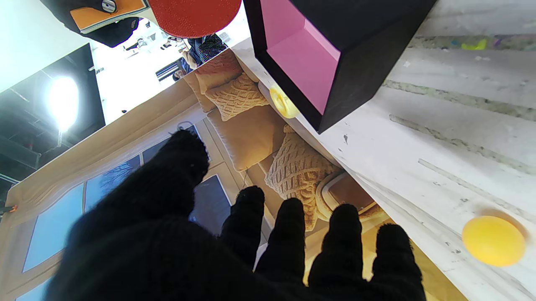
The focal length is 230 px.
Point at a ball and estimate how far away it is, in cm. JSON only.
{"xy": [493, 241], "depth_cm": 18.3}
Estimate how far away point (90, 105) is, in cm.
388.5
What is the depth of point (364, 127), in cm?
30.5
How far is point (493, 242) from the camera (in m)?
0.183
